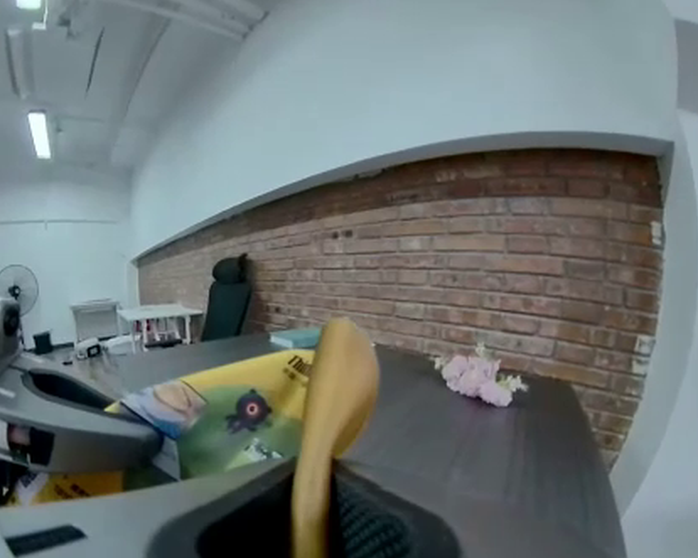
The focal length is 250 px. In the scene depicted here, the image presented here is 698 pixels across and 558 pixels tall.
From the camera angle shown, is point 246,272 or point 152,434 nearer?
point 152,434

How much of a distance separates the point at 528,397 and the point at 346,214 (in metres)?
0.90

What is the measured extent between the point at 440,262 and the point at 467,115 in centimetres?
45.9

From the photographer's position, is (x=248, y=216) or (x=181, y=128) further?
(x=181, y=128)

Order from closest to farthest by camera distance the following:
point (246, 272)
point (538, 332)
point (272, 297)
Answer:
point (538, 332), point (272, 297), point (246, 272)

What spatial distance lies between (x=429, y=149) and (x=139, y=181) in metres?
4.10

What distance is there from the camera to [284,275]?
1298mm

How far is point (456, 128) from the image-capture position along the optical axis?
2.309ft

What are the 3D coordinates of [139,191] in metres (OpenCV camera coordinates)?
(-2.934, -1.408, 2.962)

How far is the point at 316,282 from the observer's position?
117.1 cm

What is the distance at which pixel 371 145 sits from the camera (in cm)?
86.4

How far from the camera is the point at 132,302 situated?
11.078 ft

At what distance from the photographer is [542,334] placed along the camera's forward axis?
0.66 m

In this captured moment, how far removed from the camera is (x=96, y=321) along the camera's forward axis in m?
2.82

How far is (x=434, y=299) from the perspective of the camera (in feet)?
2.83

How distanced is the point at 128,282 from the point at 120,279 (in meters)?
0.16

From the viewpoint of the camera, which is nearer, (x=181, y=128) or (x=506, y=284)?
(x=506, y=284)

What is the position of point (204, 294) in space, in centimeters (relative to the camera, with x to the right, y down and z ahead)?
(-115.3, 9.0, 185.4)

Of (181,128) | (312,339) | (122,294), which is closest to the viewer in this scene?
(312,339)

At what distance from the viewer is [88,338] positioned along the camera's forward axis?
268.3 cm

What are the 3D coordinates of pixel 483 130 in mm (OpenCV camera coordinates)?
(378, -426, 662)

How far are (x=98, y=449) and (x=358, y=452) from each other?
326 millimetres

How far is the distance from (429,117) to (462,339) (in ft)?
2.33
